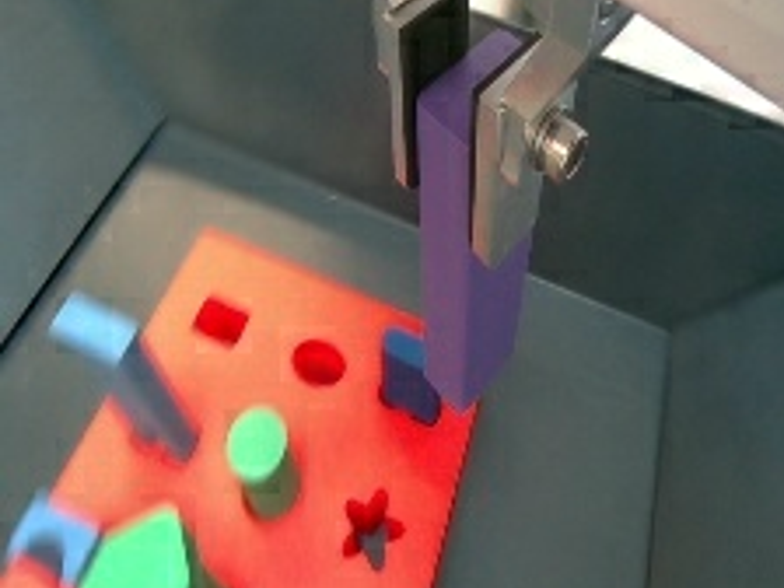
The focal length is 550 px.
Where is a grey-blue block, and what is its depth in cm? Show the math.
Position in the image: (110, 341)
Opposite edges: (67, 299), (195, 443)
Span in pixels = √((195 − 67)² + (443 − 299)²) = 193 px
True span ≈ 10.0 cm
Depth = focal length × true span / span in pixels = 550 × 10.0 / 193 = 28.5 cm
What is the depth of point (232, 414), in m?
0.355
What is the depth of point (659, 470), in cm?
40.6
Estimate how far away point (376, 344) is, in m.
0.383
